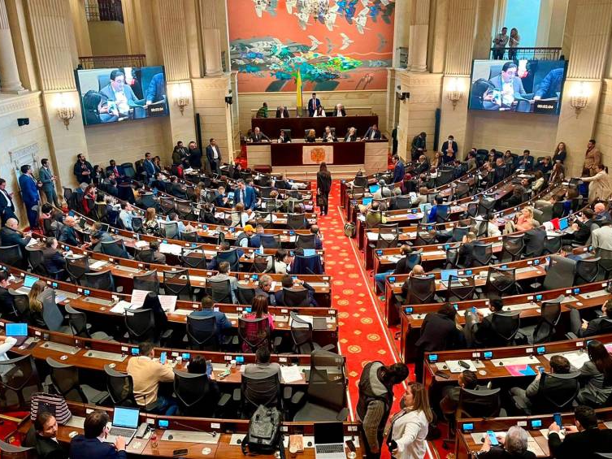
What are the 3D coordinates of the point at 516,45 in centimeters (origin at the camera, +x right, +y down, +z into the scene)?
(761, -664, 1863)

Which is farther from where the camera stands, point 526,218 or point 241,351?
point 526,218

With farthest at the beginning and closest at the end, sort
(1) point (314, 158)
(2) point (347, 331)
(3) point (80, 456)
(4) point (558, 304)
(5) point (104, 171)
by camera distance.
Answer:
(1) point (314, 158) → (5) point (104, 171) → (2) point (347, 331) → (4) point (558, 304) → (3) point (80, 456)

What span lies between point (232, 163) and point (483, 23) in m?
10.7

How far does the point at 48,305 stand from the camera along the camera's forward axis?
752 centimetres

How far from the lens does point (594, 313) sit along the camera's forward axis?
26.1 feet

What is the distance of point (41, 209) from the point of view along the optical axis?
1171 cm

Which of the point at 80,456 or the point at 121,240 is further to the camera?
the point at 121,240

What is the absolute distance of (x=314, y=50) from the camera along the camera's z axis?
2420 centimetres

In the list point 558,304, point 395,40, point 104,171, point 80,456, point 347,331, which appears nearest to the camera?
point 80,456

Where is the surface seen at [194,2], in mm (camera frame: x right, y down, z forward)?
(-4126, -8432, 19141)

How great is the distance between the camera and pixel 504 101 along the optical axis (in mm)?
17692

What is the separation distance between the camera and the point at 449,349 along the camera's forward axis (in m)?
7.02

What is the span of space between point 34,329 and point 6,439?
219 cm

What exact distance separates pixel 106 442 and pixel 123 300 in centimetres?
378

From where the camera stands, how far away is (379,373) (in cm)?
536

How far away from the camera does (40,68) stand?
14.7 metres

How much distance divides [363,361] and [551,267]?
363 cm

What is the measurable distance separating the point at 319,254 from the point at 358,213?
379cm

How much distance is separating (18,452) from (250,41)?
21959 mm

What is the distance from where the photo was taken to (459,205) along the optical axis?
13274 millimetres

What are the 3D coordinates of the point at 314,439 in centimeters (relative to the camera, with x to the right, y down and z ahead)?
(8, 217, 532)

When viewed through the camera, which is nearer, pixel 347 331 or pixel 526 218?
pixel 347 331
